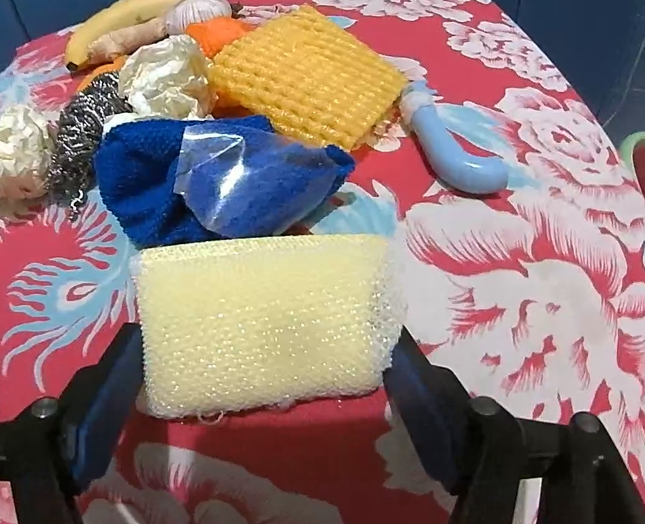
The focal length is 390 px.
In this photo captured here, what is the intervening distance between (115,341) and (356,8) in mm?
325

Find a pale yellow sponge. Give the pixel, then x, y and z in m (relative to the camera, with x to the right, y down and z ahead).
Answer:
(262,313), at (-0.017, 0.015, 0.110)

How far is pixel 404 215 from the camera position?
16.0 centimetres

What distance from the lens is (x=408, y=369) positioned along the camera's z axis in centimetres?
10.1

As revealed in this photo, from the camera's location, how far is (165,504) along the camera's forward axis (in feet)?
0.325

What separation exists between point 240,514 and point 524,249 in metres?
0.147

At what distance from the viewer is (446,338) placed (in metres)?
0.132

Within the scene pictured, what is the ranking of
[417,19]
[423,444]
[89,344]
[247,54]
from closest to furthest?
[423,444] < [89,344] < [247,54] < [417,19]

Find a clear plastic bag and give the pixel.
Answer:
[232,177]

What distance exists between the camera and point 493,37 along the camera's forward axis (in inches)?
10.27

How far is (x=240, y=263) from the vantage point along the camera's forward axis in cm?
11.4

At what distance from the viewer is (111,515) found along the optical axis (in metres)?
0.094

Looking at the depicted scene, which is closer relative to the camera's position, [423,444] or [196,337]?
[423,444]

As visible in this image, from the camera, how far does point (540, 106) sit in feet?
0.685

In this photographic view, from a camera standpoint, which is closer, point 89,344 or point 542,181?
point 89,344

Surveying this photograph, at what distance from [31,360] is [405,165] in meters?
0.189

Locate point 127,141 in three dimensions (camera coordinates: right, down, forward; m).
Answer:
(-0.071, -0.044, 0.123)

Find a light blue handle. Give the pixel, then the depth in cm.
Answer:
(458, 151), 16.0 cm

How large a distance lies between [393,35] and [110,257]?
0.817 feet

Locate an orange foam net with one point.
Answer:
(305, 77)

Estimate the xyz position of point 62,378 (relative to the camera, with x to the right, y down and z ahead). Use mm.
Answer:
(-98, 48, 119)
